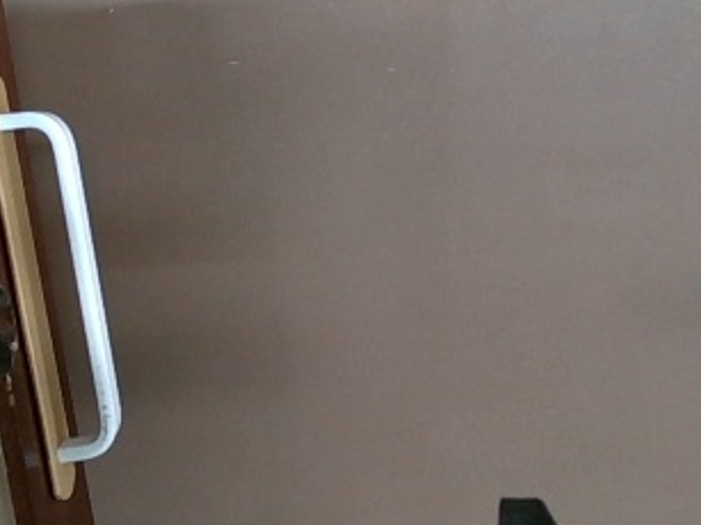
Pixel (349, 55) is 0 millimetres above the tabletop.
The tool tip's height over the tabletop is 396 millimetres.
